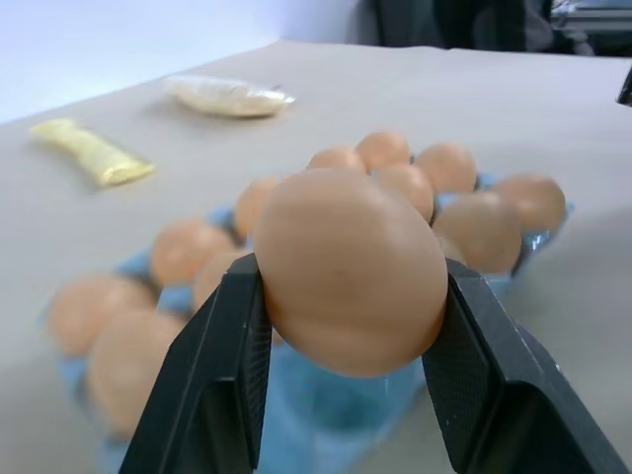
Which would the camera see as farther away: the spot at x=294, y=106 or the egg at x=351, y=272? spot at x=294, y=106
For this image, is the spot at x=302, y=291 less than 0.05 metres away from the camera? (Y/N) N
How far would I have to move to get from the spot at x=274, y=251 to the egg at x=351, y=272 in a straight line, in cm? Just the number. 1.6
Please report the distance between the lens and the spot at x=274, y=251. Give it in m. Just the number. 0.079
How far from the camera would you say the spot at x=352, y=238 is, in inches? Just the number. 2.9
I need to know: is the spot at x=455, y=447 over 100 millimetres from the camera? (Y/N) N
